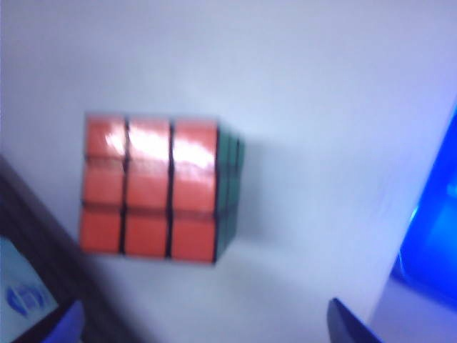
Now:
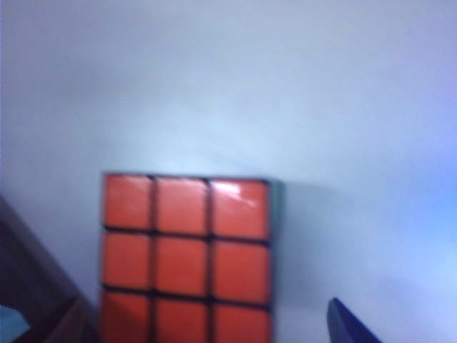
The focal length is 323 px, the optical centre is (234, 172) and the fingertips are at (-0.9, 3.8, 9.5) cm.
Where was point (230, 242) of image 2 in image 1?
[188, 168]
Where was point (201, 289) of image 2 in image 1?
[163, 204]
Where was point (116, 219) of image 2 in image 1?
[96, 149]
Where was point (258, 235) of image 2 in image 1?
[211, 162]
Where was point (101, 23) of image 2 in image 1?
out of view
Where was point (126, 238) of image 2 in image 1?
[103, 165]
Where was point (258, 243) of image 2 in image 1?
[211, 168]
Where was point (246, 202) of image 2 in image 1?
[202, 136]
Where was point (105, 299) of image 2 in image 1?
[83, 214]
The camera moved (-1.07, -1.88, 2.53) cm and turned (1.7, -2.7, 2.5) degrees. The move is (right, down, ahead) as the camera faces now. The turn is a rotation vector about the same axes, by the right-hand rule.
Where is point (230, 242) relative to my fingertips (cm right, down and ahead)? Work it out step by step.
Match in image 1: (188, 168)
Lens distortion: small
Without the rotation = (188, 168) rotated by (-1.7, 2.7, -2.5) degrees = (204, 179)
Shift in y = 179 − 242 = -63 px
Pixels from centre = 179 − 172 = 7 px
Depth = (focal length × move down − pixels from centre × move ahead) ÷ shift = (323 × (-1.88) − 7 × 2.53) ÷ (-63) = (-607.24 − 17.71) ÷ (-63) = -624.95 ÷ (-63) = 9.9 cm
Right of the camera = (x − centre x) × depth ÷ focal length = (230 − 234) × 9.9 ÷ 323 = -0.1 cm
Down from the camera = (y − centre y) × depth ÷ focal length = (242 − 172) × 9.9 ÷ 323 = 2.1 cm
From the fingertips = (right, down, depth) − fingertips = (-0.1, 2.1, 9.9) − (-0.9, 3.8, 9.5) = (0.8, -1.7, 0.4) cm
Is that point where the fingertips would close? maybe
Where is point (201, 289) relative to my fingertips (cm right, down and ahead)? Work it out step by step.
Match in image 1: (163, 204)
Lens distortion: small
Without the rotation = (163, 204) rotated by (-1.7, 2.7, -2.5) degrees = (180, 216)
Shift in y = 216 − 289 = -73 px
Pixels from centre = 216 − 172 = 44 px
Depth = (focal length × move down − pixels from centre × move ahead) ÷ shift = (323 × (-1.88) − 44 × 2.53) ÷ (-73) = (-607.24 − 111.32) ÷ (-73) = -718.56 ÷ (-73) = 9.8 cm
Right of the camera = (x − centre x) × depth ÷ focal length = (201 − 234) × 9.8 ÷ 323 = -1.0 cm
Down from the camera = (y − centre y) × depth ÷ focal length = (289 − 172) × 9.8 ÷ 323 = 3.5 cm
From the fingertips = (right, down, depth) − fingertips = (-1.0, 3.5, 9.8) − (-0.9, 3.8, 9.5) = (-0.1, -0.3, 0.3) cm
Is that point where the fingertips would close? yes
